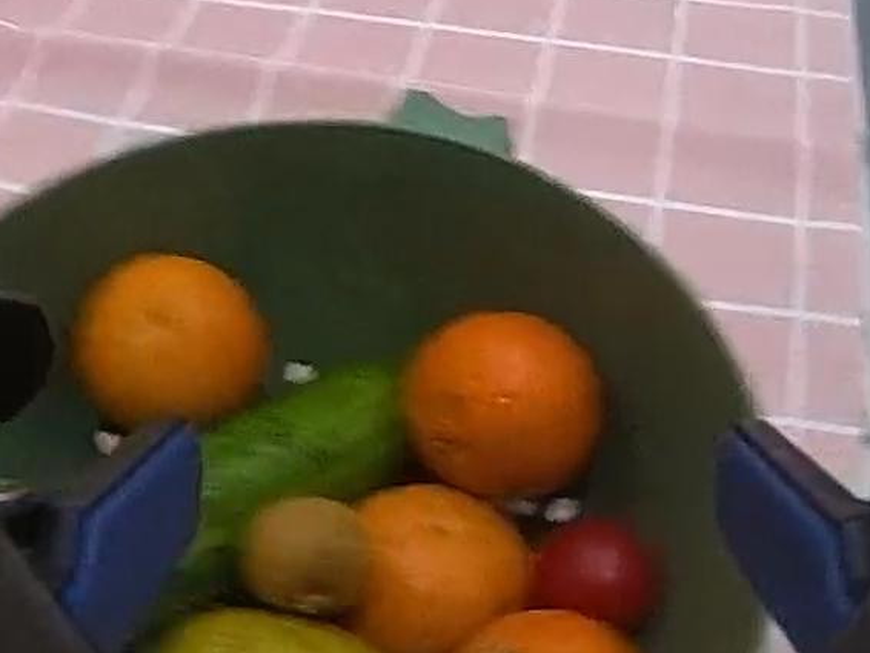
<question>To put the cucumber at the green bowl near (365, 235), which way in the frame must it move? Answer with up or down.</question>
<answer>Up.</answer>
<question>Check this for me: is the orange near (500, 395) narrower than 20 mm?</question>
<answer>Nope.</answer>
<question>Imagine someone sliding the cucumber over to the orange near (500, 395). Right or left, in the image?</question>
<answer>Right.</answer>
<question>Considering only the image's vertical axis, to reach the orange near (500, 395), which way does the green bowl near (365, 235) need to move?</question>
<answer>Down.</answer>
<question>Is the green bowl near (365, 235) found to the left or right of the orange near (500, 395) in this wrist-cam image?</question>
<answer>Left.</answer>
